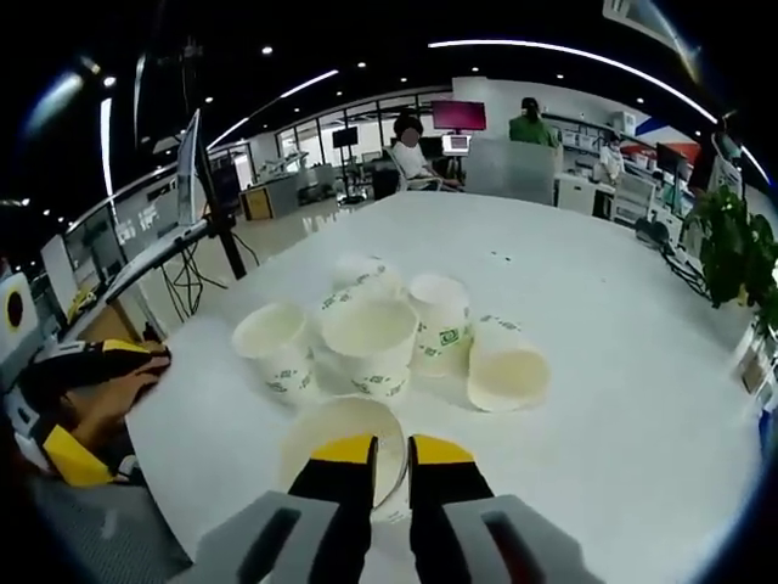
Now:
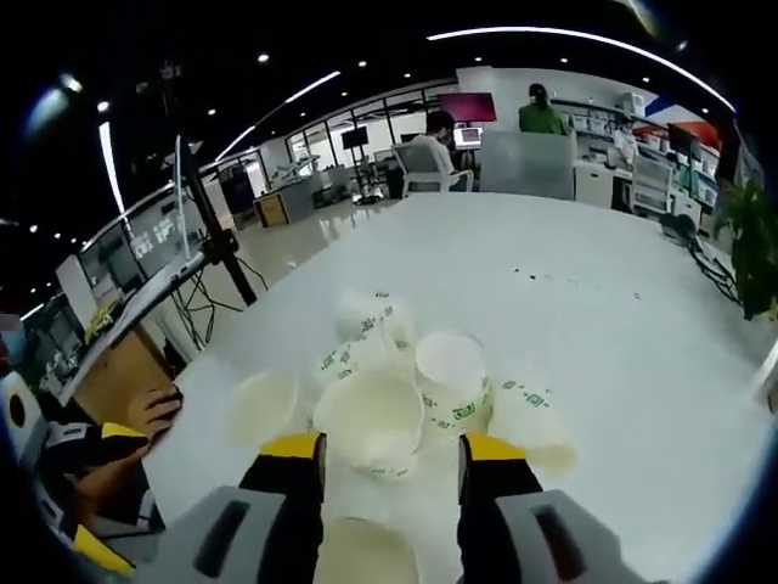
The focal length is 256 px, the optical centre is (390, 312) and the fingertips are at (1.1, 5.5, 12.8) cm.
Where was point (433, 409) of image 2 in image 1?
[422, 333]
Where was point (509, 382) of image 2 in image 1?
[487, 316]
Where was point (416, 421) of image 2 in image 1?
[410, 332]
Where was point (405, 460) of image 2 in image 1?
[400, 372]
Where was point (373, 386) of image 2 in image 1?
[375, 310]
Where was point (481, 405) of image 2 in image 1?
[463, 336]
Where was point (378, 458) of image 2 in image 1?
[380, 358]
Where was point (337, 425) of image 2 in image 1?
[343, 335]
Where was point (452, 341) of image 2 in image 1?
[443, 281]
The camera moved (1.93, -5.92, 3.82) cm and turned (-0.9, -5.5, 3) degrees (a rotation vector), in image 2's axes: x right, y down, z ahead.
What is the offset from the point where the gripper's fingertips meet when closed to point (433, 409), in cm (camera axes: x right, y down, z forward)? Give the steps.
In image 1: (422, 333)
Lens distortion: small
With the camera's turn undone = (422, 333) rotated by (0.9, 5.5, -3) degrees = (448, 327)
Parallax in y = 327 - 409 = -82 px
Pixels from centre = 327 - 312 = 15 px
Depth = (focal length * move down - pixels from centre * move ahead) / parallax = (256 * (-5.92) - 15 * 3.82) / (-82) = (-1515.52 - 57.3) / (-82) = -1572.82 / (-82) = 19.2 cm
Right of the camera: about 3.4 cm
Down from the camera: about 7.8 cm
From the fingertips = (right, down, depth) - fingertips = (3.4, 7.8, 19.2) - (1.1, 5.5, 12.8) = (2.3, 2.3, 6.4) cm
Between the fingers? no
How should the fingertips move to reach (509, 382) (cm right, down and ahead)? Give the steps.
In image 1: (487, 316)
Lens distortion: too large to triangulate
Estimated depth: about 18.0 cm
Right of the camera: about 9.4 cm
Down from the camera: about 5.5 cm
From the fingertips = (right, down, depth) - fingertips = (9.4, 5.5, 18.0) - (1.1, 5.5, 12.8) = (8.3, 0.0, 5.2) cm
Between the fingers? no
